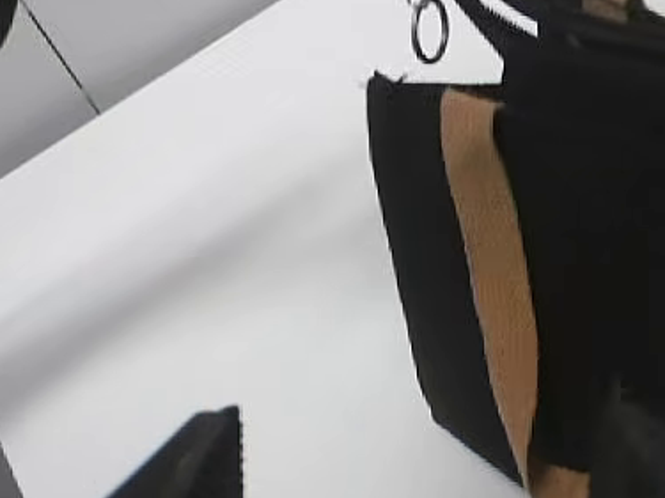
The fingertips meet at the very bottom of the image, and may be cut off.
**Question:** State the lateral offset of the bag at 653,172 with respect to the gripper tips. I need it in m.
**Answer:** Probably 0.077 m to the right.

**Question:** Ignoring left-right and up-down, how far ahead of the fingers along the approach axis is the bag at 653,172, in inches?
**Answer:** 6.4 in along the approach axis.

